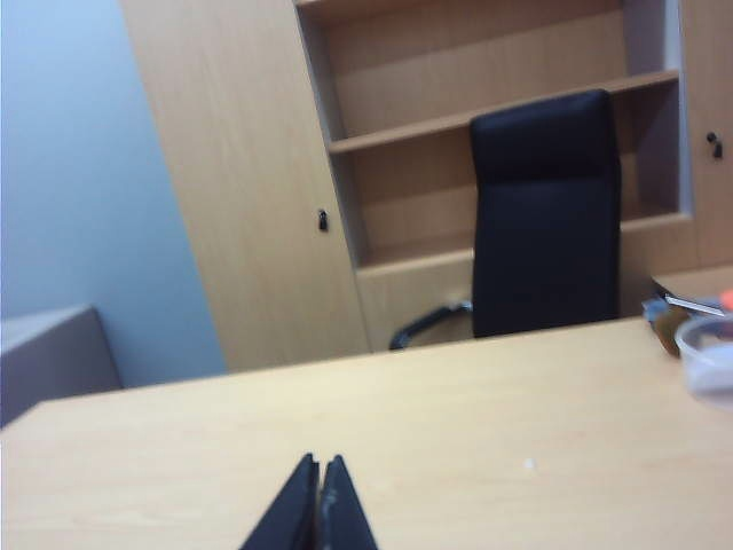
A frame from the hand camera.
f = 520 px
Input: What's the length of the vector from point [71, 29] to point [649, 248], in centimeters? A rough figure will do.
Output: 239 centimeters
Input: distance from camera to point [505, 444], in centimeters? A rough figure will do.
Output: 70 centimeters
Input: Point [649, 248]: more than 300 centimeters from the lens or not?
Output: no
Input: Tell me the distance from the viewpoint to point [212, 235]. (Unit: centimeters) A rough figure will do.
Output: 176 centimeters
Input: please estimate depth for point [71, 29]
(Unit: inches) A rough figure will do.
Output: 86 inches
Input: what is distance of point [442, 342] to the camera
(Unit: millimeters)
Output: 1749 millimeters
